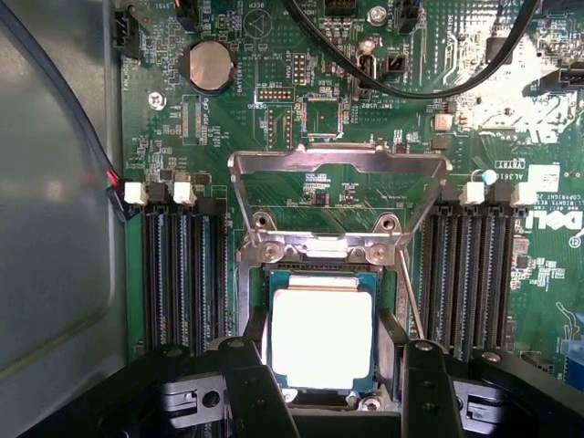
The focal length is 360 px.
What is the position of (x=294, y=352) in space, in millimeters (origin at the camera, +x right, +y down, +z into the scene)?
(1, 53, 148)

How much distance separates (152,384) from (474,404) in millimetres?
83

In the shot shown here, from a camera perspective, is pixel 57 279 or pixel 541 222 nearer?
pixel 57 279

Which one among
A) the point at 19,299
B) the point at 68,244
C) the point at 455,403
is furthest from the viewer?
the point at 68,244

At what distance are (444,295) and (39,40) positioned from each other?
0.180 metres

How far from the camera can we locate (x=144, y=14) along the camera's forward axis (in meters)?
0.155

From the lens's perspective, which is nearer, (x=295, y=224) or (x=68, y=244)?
(x=68, y=244)

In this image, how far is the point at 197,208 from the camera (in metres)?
0.149

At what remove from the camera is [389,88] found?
136 millimetres

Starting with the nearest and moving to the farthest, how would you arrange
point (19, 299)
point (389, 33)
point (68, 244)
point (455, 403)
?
point (455, 403)
point (19, 299)
point (68, 244)
point (389, 33)

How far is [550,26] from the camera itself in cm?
14.9

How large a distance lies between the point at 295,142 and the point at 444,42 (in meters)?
0.076

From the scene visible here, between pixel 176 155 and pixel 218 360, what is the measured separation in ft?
0.314

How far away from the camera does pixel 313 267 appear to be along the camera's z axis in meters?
0.158

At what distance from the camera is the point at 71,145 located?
130 mm

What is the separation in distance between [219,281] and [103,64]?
0.105 meters

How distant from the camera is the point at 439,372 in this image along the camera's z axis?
0.091m

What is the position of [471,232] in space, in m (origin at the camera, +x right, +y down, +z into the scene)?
(0.078, 0.004, 0.155)

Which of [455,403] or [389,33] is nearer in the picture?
[455,403]

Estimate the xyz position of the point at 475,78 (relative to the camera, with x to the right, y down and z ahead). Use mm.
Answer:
(74, -58, 143)

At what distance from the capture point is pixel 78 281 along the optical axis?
13.7 cm

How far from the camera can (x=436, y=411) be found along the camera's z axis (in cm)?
7.5
